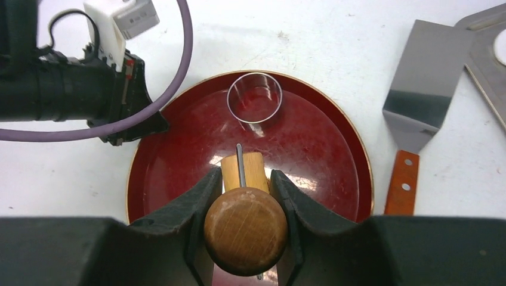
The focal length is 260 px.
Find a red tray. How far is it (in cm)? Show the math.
Location: (309, 145)
Edges: (138, 145), (363, 146)
Apparent span = √((363 − 138)² + (146 − 145)²) = 225 px
Actual span ≈ 29.3 cm
Distance = focal length × actual span ÷ apparent span = 260 × 29.3 ÷ 225 = 33.9 cm
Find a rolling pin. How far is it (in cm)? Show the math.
Location: (244, 223)
Edges: (213, 203), (287, 223)
Apparent span = √((287 − 213)² + (223 − 203)²) = 77 px
Actual span ≈ 2.6 cm
Distance = focal length × actual span ÷ apparent span = 260 × 2.6 ÷ 77 = 8.8 cm
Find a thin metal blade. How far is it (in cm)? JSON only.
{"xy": [438, 46], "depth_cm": 33.5}
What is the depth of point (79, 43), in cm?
45.5
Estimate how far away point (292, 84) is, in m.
0.346
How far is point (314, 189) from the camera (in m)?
0.319
